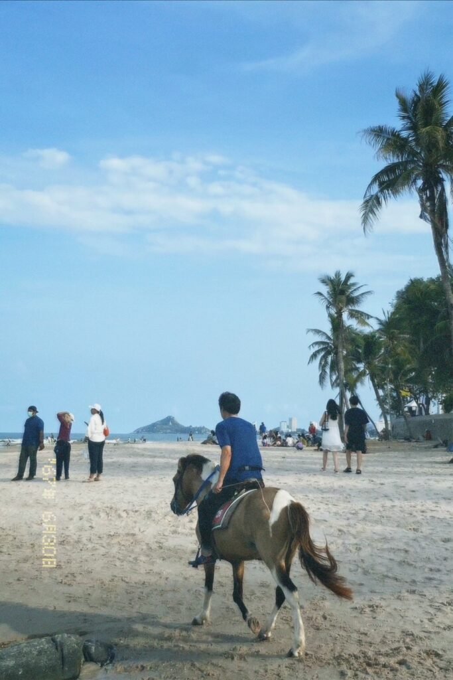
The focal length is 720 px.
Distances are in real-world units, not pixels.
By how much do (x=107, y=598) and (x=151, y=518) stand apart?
4.19m

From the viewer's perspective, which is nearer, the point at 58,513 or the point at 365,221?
the point at 58,513

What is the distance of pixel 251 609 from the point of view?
728 cm

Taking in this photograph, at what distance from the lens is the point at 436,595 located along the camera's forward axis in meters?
7.58

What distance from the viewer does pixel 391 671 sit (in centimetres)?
554

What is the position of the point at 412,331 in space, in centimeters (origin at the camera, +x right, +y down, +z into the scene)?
(1296, -58, 5019)

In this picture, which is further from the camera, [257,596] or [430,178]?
[430,178]

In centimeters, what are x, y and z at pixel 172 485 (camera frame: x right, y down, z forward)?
(-117, 317, 1577)

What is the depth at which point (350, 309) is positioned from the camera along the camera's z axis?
56719 mm

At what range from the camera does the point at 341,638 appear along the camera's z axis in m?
6.34

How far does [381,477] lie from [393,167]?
1412 cm

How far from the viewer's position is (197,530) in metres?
6.87

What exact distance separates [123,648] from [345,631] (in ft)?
6.56

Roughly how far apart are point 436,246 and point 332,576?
23088mm

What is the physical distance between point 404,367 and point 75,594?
5805 cm

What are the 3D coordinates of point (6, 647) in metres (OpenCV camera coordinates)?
(-1.86, 2.60, 6.10)

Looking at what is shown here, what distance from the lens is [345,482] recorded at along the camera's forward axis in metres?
16.5

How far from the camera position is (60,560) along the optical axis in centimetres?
949

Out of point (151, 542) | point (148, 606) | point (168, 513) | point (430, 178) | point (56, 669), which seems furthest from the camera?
point (430, 178)

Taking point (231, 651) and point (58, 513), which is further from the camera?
point (58, 513)

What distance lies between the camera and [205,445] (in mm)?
43375

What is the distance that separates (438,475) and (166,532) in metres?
10.6

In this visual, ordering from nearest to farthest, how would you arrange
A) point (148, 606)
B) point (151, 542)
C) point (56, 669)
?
point (56, 669)
point (148, 606)
point (151, 542)
